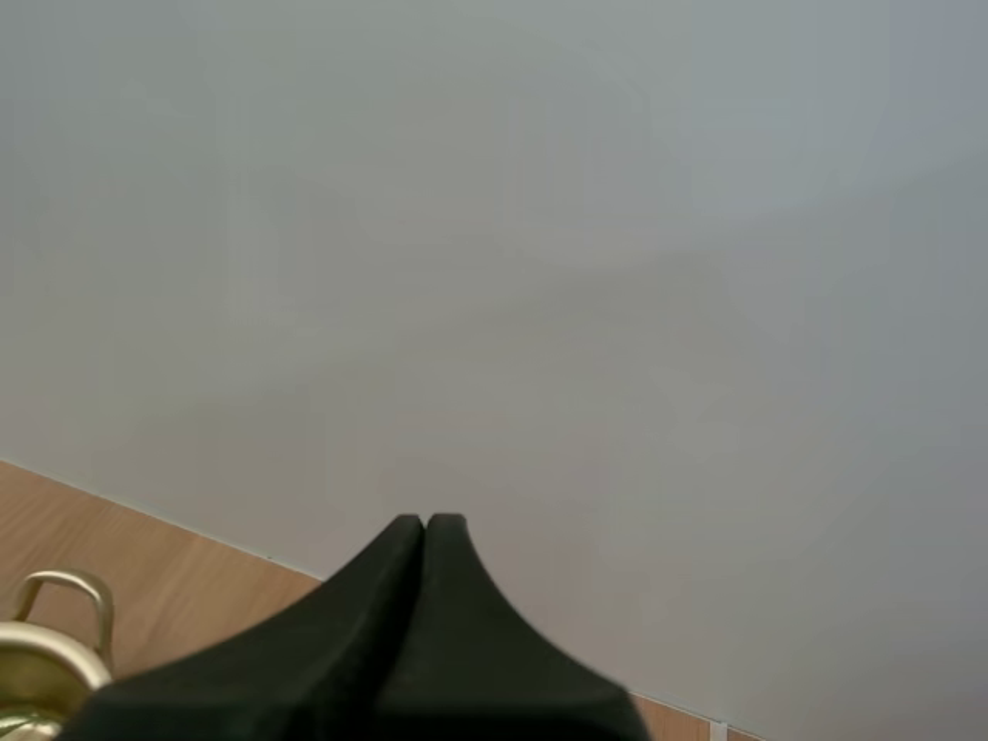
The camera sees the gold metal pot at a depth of 0.325m.
